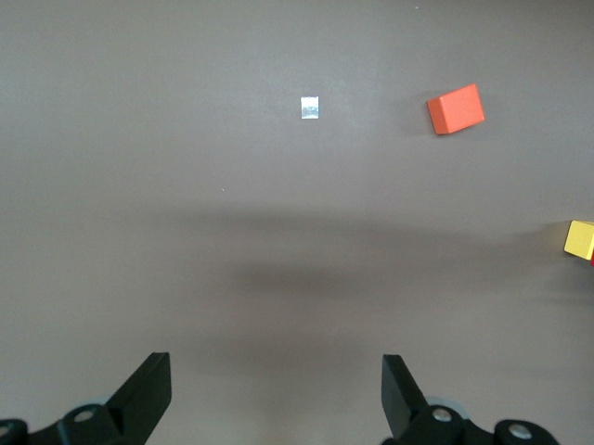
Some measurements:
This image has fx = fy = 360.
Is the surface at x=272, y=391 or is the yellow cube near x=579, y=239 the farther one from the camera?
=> the surface at x=272, y=391
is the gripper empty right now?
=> Yes, there's nothing between the two fingers.
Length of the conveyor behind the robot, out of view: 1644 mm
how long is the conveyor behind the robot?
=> 1644 mm
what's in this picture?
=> A plain grey surface with a few colored blocks and a small shiny square on it, seen between two black gripper fingers.
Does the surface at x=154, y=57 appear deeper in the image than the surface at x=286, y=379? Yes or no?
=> no
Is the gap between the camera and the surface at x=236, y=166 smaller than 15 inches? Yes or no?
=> no
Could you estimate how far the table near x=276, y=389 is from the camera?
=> 23.9 inches
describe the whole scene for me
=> The camera looks down on a mostly bare grey surface with soft shadows across it. An orange-red block sits at the upper right, a yellow block with a bit of red beside it is cut off at the right edge, and a small silvery square lies near the top middle. Two black gripper fingers poke in from the bottom corners.
